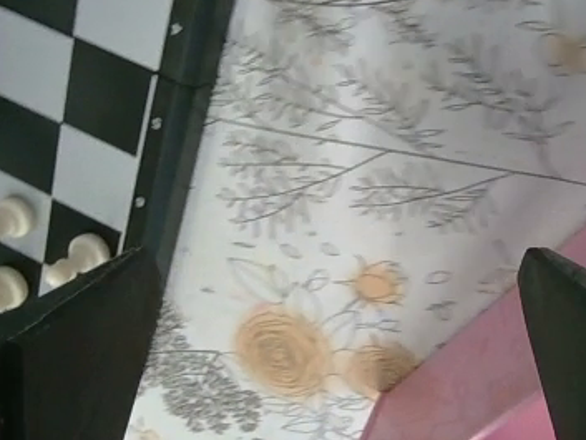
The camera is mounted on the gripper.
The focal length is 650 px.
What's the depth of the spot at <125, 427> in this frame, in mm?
Around 135 millimetres.
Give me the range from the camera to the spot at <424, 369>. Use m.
Around 0.23 metres.
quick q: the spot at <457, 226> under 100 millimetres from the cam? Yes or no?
No.
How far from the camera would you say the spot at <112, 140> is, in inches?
Around 9 inches.
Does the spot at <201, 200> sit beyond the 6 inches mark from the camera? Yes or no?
Yes.
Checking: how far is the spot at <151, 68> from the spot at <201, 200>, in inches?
Around 2 inches.
